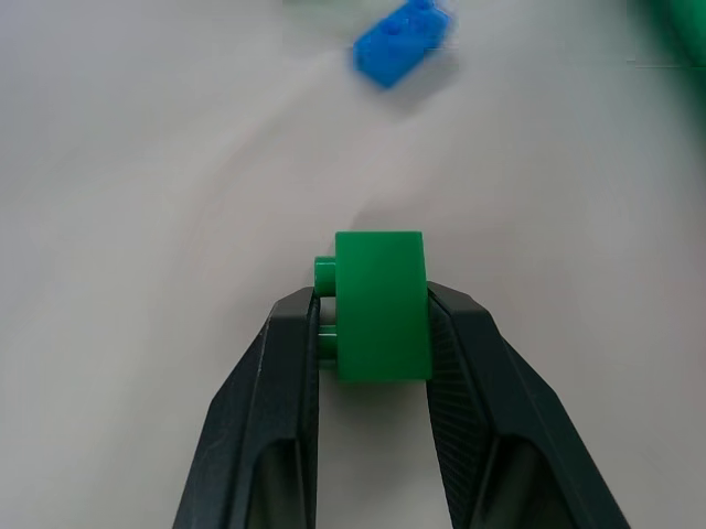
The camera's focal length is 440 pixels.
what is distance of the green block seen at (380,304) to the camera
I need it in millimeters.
about 85 millimeters
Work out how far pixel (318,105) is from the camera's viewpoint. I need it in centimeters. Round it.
about 14 centimeters
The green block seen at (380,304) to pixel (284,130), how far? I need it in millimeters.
about 75 millimeters
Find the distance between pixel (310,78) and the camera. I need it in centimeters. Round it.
about 14 centimeters
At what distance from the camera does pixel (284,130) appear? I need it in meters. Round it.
about 0.14 meters
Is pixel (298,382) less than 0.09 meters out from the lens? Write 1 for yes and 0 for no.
1
